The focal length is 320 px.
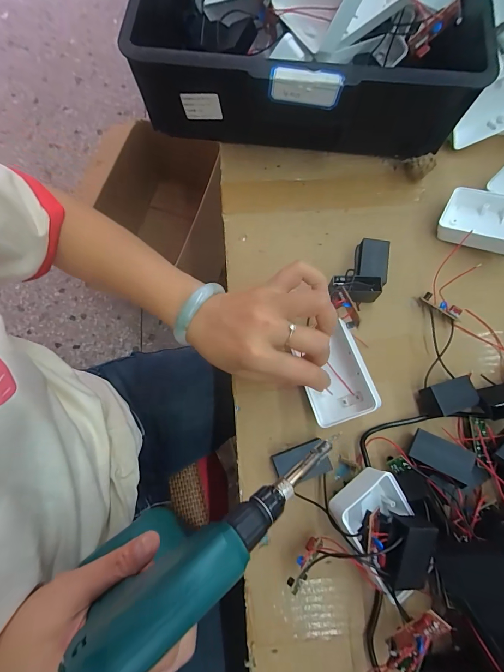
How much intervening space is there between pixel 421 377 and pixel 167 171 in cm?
111.3

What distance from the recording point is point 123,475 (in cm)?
34.4

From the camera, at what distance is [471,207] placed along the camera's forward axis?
1.196 ft

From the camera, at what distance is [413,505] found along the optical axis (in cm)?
26.4

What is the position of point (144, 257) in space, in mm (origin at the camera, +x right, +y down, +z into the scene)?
(-103, -75, 312)

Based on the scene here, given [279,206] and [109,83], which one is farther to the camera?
[109,83]

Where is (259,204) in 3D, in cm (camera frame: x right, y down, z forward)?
(0.8, -15.1, 37.3)

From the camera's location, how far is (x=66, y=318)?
3.684 ft

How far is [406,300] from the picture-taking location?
34.6 centimetres

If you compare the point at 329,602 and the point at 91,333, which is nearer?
the point at 329,602

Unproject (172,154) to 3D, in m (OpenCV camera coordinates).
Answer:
(-0.267, -0.611, 1.091)

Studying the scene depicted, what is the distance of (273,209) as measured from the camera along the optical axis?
373 mm

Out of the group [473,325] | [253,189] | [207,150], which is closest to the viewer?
[473,325]

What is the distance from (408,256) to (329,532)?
11.46 inches

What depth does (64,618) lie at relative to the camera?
7.52 inches

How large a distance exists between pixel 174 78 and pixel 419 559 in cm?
46.4

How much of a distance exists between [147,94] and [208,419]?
0.412 meters

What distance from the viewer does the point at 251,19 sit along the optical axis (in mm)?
356

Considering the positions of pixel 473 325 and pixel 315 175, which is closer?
pixel 473 325

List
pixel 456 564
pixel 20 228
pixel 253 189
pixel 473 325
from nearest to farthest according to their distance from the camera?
1. pixel 456 564
2. pixel 20 228
3. pixel 473 325
4. pixel 253 189

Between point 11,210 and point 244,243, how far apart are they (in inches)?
8.31

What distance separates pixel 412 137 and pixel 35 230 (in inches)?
15.45

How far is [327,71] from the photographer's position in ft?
0.923
